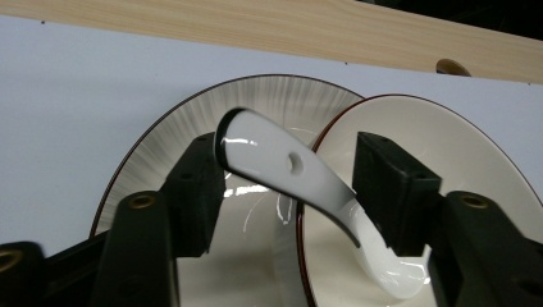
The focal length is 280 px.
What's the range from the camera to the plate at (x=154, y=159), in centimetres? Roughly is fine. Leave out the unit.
13
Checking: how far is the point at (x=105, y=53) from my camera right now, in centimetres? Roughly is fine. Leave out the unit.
16
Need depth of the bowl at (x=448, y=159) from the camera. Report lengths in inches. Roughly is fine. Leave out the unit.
5
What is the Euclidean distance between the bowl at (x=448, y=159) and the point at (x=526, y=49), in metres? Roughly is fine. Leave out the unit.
0.37
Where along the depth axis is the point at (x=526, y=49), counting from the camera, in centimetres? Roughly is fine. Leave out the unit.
36
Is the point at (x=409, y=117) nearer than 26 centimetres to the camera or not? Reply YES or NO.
YES
